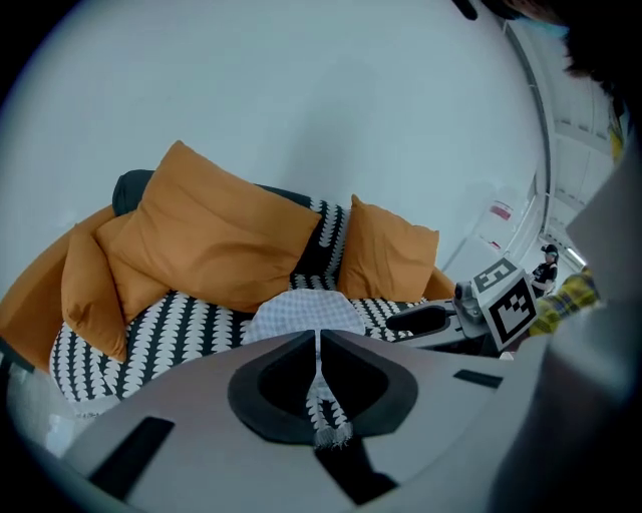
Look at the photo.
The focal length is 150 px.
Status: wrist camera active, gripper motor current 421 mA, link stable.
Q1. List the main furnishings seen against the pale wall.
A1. Sofa, orange cushions, patterned throw

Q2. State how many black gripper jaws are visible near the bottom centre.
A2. Two jaws

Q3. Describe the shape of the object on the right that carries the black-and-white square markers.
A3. It is shaped like a cube.

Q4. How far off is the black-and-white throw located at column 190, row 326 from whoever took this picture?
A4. Looks like 27.6 cm.

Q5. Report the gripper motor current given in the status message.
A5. 421 mA

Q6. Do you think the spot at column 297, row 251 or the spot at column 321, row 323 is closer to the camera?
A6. The spot at column 321, row 323 is nearer the lens.

